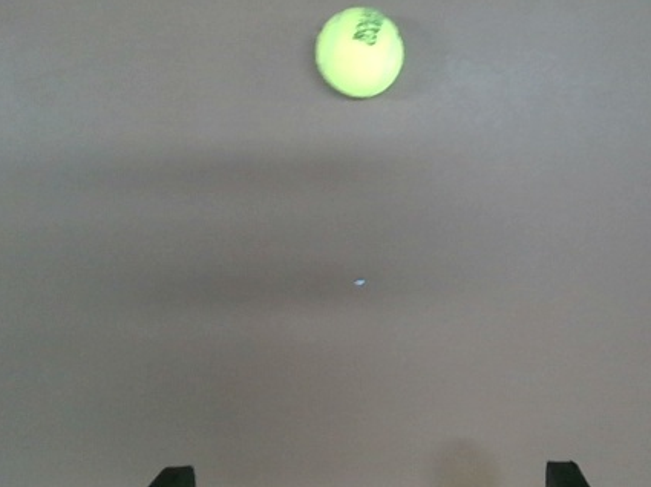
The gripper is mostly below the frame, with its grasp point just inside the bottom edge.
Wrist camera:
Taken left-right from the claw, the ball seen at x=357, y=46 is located 3 centimetres to the left.
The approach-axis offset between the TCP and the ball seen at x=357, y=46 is 30 centimetres.
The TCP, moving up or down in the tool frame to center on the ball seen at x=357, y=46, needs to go 18 centimetres up.
